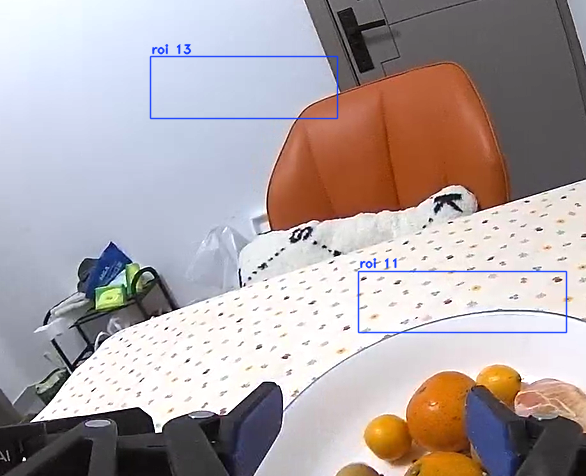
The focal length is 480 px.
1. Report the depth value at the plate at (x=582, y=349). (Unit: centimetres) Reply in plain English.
Maybe 21 cm.
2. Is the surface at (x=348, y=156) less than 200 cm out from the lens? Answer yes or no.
yes
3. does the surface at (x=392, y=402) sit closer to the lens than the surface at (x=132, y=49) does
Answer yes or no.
yes
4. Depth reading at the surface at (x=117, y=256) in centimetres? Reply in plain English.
I'd say 201 cm.
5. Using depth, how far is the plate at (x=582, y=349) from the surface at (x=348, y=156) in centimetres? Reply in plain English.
Somewhere around 70 cm.
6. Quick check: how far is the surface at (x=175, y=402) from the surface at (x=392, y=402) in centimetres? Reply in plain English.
About 22 cm apart.
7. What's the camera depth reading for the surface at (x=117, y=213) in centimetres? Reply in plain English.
It's roughly 198 cm from the lens.
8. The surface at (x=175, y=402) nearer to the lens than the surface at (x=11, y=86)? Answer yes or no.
yes
